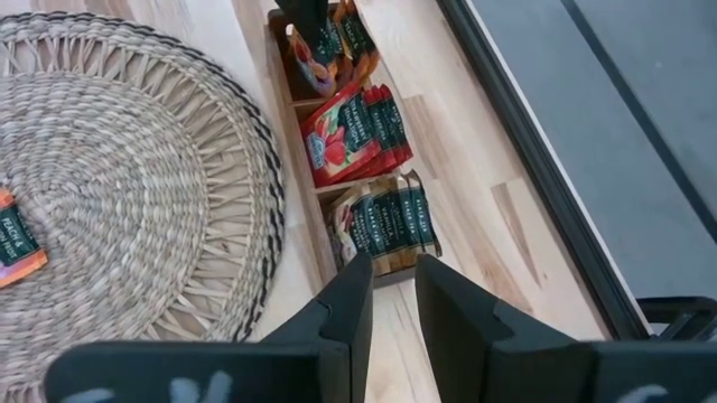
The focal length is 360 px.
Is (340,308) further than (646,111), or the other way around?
(646,111)

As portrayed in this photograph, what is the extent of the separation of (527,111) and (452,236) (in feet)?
0.516

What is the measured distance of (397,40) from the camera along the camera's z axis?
15.66 inches

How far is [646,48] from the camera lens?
1.605 m

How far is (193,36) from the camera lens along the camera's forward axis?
1.164ft

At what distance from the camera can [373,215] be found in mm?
256

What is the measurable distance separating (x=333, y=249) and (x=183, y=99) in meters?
0.197

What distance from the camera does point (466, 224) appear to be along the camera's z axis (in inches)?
13.61

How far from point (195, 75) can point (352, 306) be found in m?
0.337

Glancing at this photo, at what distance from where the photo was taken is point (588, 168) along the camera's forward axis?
135.2 centimetres

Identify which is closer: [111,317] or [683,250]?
[111,317]

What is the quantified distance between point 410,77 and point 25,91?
0.351 meters

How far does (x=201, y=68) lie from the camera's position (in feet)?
1.120

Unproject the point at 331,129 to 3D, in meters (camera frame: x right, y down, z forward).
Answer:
(-0.023, -0.062, 0.299)

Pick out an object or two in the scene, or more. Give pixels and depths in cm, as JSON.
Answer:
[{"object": "wooden tray", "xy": [304, 184], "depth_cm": 29.2}]

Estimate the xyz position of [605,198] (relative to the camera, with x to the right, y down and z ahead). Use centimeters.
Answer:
(90.4, -2.3, 132.4)

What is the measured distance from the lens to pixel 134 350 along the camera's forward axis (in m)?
0.036

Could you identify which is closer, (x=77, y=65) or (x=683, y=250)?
(x=77, y=65)
